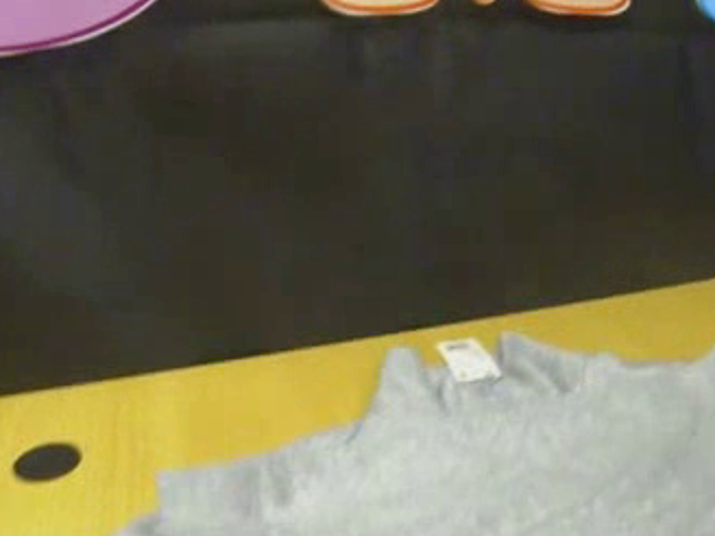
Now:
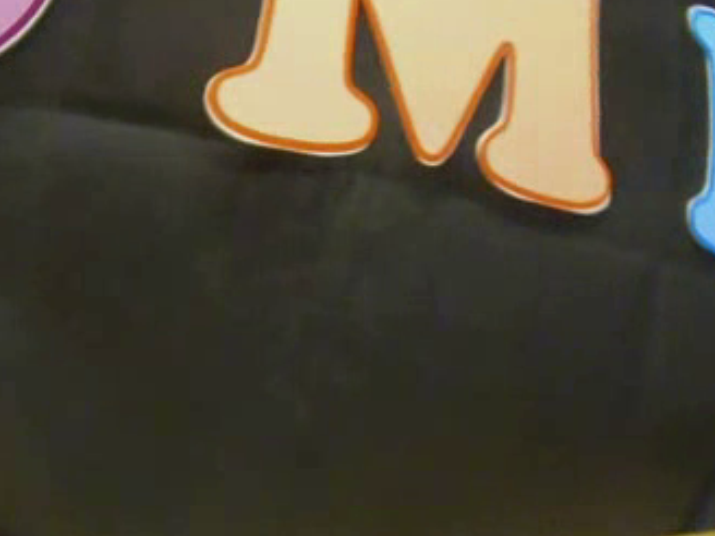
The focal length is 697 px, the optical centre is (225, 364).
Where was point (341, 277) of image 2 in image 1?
[451, 100]
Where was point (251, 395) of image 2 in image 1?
[414, 200]
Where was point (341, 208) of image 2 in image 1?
[434, 48]
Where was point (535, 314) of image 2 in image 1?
[603, 102]
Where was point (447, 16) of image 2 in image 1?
out of view
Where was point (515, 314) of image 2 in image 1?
[588, 105]
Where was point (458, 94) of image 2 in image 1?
out of view
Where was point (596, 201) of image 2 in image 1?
[619, 4]
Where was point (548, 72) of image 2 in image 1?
out of view
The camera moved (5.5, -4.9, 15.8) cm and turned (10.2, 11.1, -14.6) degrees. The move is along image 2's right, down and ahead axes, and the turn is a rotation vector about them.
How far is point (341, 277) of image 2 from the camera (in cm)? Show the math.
Match in image 1: (451, 100)
Lens distortion: too large to triangulate
Estimated depth ≈ 45.9 cm
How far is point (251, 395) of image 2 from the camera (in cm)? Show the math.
Match in image 1: (414, 200)
Lens distortion: too large to triangulate
Estimated depth ≈ 47.5 cm
